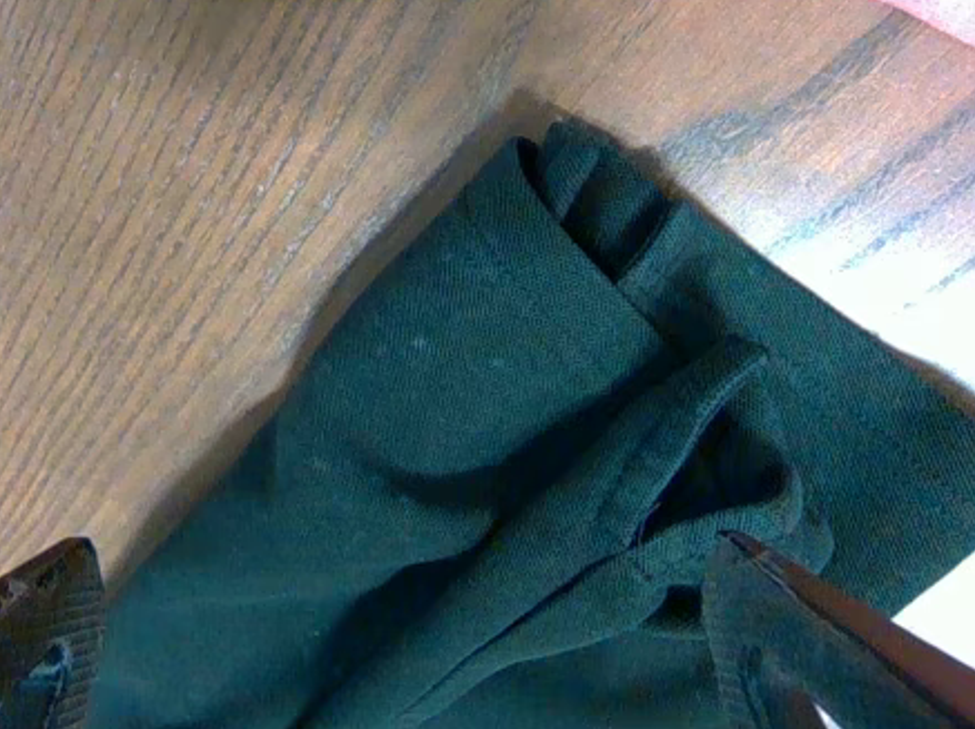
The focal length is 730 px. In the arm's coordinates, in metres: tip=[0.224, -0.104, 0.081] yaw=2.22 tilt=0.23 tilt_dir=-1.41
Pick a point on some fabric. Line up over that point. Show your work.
Fabric: pixel (585, 397)
Spot straight below the gripper: (463, 390)
Offset right in the picture: about 0.027 m
Offset up in the picture: about -0.001 m
Picture right, in the arm's axes = (cos(yaw), sin(yaw)) = (cos(2.22), sin(2.22)) = (-0.605, 0.797)
Picture up, in the arm's axes = (-sin(yaw), cos(yaw)) = (-0.797, -0.605)
Move = offset right * picture right + offset up * picture up = 0.027 * (-0.605, 0.797) + (-0.001) * (-0.797, -0.605) = (-0.016, 0.022) m
Target = tip + move = (0.224, -0.104) + (-0.016, 0.022) = (0.208, -0.082) m
Distance to move = sqrt((-0.016)^2 + 0.022^2) = 0.027 m
Lined up to begin with (within 0.02 m)? 0.027 >= 0.02, so no
